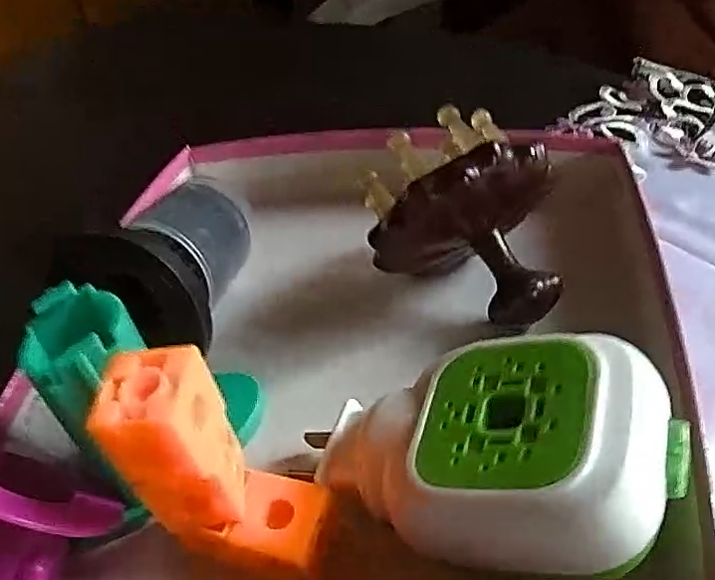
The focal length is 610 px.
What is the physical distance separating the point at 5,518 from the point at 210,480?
4.6 cm

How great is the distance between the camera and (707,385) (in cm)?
16.6

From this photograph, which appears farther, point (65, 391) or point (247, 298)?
point (247, 298)

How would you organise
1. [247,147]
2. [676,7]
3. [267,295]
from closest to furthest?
1. [267,295]
2. [247,147]
3. [676,7]

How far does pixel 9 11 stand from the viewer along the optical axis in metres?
0.717

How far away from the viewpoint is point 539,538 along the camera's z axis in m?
0.097

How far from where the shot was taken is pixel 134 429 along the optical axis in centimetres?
10.6

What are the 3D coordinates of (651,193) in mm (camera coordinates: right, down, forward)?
(125, -48, 246)

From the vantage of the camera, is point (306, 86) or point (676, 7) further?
point (676, 7)

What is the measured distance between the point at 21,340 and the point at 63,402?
13.0cm

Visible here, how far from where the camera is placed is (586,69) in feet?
1.180

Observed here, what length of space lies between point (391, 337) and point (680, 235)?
0.127 m

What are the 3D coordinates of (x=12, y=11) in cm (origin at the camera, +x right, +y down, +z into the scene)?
(-49.2, -43.7, 72.2)

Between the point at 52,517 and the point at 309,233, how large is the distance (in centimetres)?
15.1

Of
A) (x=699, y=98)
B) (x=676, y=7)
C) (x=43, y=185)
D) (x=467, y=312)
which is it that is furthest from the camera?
(x=676, y=7)

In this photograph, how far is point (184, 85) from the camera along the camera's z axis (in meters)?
0.435

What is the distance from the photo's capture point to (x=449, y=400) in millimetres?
121

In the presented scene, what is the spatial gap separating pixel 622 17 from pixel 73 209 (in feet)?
1.857

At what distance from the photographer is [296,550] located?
12.1 cm

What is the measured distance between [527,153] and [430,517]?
4.31 inches

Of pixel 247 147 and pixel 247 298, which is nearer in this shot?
pixel 247 298

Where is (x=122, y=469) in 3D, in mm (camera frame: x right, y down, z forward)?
(-47, 33, 112)

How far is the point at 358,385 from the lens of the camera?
0.583ft
